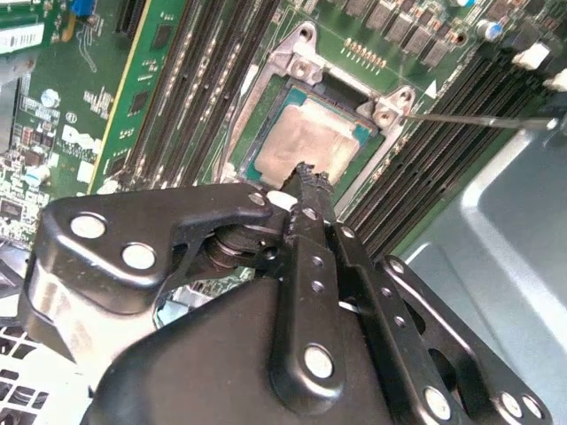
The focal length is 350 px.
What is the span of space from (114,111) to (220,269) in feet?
0.26

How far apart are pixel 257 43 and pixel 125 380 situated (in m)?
0.14

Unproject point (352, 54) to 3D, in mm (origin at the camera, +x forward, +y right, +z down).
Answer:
(158, 32, -71)

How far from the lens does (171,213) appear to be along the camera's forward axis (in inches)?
3.36

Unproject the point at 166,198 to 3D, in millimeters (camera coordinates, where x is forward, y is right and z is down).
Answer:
(90, -30, -3)

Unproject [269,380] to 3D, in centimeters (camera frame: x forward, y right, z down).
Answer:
(6.1, -0.2, 3.0)

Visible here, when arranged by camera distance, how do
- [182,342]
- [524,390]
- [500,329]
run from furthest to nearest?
[500,329], [524,390], [182,342]

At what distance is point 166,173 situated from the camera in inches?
7.33

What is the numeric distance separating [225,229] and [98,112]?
0.366 ft

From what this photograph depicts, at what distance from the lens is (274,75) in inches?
6.35

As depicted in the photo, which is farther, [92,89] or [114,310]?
[92,89]

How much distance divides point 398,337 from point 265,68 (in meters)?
0.13

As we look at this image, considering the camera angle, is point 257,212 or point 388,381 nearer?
point 388,381

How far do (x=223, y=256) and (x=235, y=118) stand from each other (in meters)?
0.09

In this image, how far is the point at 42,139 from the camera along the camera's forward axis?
0.18 meters

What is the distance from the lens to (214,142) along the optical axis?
0.585ft

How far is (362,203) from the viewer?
19.9cm

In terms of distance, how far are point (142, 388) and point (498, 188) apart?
0.629 feet

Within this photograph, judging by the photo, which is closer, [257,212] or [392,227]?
[257,212]

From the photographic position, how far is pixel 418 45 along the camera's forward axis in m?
0.15

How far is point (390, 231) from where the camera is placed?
0.695 ft

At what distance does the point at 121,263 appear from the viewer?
6.5 centimetres

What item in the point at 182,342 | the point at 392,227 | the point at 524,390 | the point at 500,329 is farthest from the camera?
the point at 392,227
